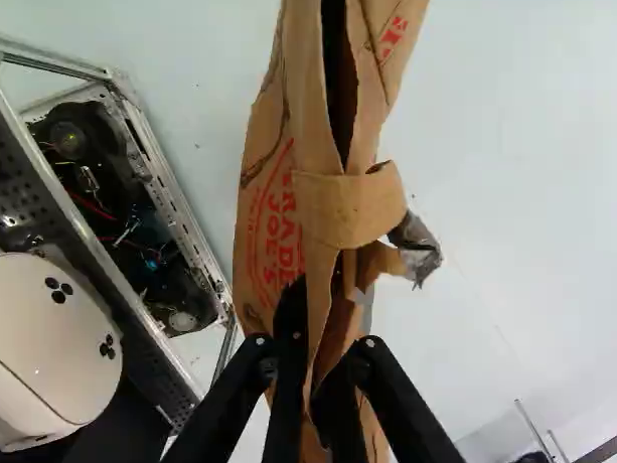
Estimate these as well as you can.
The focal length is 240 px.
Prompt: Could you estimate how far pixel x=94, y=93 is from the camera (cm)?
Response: Its depth is about 39.9 cm.

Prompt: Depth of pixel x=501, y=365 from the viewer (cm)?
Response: Somewhere near 87.5 cm.

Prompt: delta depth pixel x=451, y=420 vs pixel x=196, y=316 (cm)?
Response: About 47.7 cm further away.

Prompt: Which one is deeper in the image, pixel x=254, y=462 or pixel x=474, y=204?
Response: My answer is pixel x=254, y=462.

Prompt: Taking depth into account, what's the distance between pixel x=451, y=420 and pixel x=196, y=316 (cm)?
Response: They're about 119.0 cm apart.

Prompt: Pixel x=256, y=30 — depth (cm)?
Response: Close to 45.5 cm.

